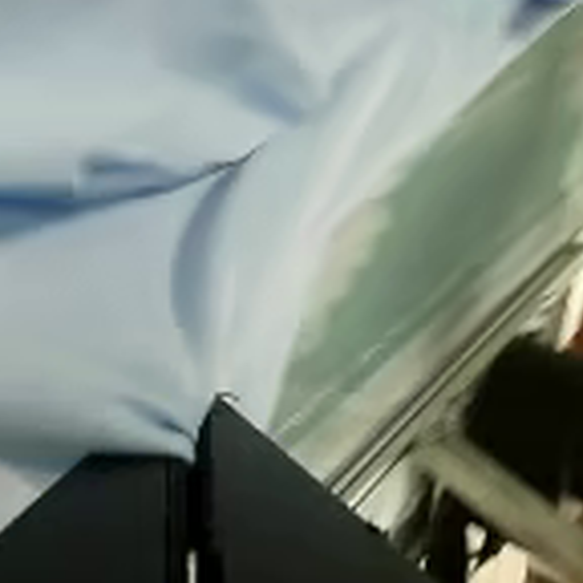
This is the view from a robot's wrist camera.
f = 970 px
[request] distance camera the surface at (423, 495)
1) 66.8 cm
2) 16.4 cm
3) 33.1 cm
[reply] 1) 66.8 cm
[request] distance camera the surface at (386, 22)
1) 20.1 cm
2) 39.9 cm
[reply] 2) 39.9 cm
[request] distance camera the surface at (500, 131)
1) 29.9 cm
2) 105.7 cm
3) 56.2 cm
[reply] 3) 56.2 cm
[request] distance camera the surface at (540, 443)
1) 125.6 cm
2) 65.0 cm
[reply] 2) 65.0 cm
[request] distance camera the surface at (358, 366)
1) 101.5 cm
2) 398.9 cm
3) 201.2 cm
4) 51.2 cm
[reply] 4) 51.2 cm
